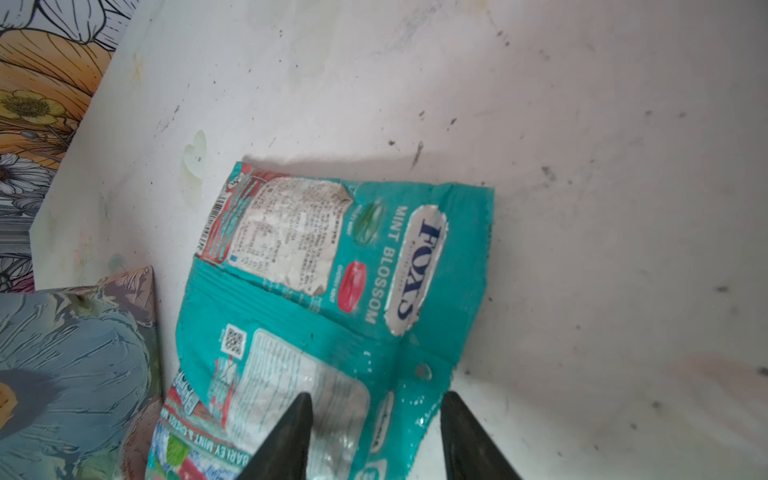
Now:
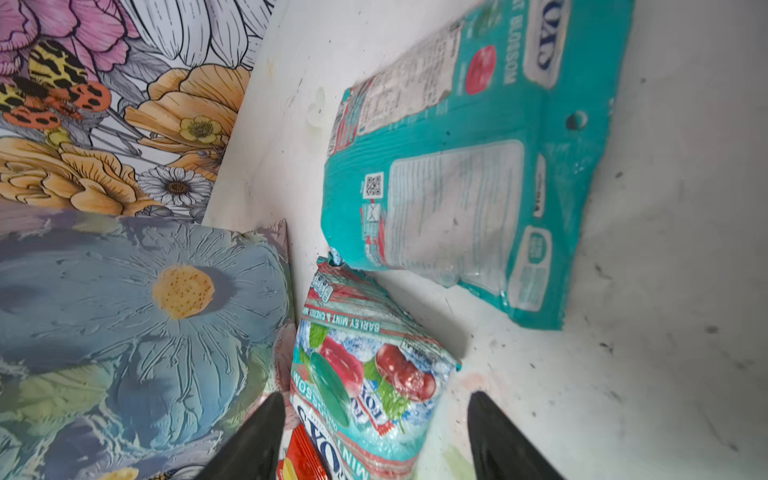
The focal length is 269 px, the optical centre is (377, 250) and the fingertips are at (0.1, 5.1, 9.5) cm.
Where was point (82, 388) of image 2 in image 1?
out of view
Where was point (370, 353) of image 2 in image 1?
out of view
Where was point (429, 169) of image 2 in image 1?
[288, 362]
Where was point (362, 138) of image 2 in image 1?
[231, 270]
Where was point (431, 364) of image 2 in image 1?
out of view
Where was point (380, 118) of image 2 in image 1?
[255, 261]
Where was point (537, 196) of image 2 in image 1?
[378, 433]
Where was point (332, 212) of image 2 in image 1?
[184, 338]
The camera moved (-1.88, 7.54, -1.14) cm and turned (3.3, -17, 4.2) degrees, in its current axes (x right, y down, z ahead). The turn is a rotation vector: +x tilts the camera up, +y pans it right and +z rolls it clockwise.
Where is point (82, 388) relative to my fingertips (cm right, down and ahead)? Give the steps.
Same point in image 1: out of view, so can't triangulate
Depth by eye ≈ 15.7 cm
Right of the camera ≈ -17.3 cm
Down from the camera ≈ 7.5 cm
From the fingertips = (right, down, depth) - fingertips = (-17.3, 7.5, 15.7) - (0.1, 5.1, 9.5) = (-17.4, 2.4, 6.2) cm
Between the fingers? no
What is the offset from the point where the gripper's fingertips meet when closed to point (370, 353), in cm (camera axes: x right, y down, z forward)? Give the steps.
Same point in image 1: out of view, so can't triangulate
Depth by eye ≈ 15.6 cm
Right of the camera ≈ -0.4 cm
Down from the camera ≈ 5.5 cm
From the fingertips = (right, down, depth) - fingertips = (-0.4, 5.5, 15.6) - (0.1, 5.1, 9.5) = (-0.5, 0.4, 6.1) cm
Between the fingers? no
